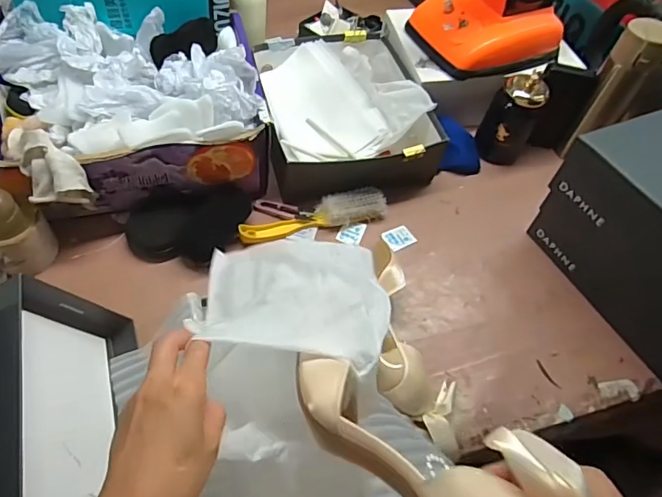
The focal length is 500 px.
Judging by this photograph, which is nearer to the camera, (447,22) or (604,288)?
(604,288)

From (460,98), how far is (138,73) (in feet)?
1.78

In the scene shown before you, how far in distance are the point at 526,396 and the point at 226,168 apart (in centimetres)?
49.5

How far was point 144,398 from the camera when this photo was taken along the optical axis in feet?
1.06

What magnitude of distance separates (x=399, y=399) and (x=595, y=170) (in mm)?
371

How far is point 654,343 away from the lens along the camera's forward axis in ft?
2.25

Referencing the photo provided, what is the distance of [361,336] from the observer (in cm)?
43.2

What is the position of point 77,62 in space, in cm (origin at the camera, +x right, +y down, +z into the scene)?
(-37.4, -27.4, 66.7)

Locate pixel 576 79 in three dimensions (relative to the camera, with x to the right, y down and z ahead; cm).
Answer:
(37.0, -26.4, 79.6)

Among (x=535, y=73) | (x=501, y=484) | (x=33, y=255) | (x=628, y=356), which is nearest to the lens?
(x=501, y=484)

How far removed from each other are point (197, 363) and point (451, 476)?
179 millimetres

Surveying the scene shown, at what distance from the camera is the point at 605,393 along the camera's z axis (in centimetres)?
68.0

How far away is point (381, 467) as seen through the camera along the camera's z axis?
13.69 inches

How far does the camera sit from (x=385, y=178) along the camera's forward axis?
31.01 inches

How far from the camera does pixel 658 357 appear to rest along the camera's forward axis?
0.69 metres

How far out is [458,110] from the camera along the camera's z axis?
0.90 m

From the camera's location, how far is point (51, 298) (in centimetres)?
53.9

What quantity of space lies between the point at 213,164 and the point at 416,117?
13.19 inches

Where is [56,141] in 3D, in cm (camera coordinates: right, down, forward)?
(-38.6, -15.0, 64.3)

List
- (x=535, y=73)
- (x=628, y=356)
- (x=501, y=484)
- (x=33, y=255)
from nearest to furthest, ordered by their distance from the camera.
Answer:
(x=501, y=484), (x=33, y=255), (x=628, y=356), (x=535, y=73)

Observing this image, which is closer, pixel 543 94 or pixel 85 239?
pixel 85 239

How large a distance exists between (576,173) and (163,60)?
597mm
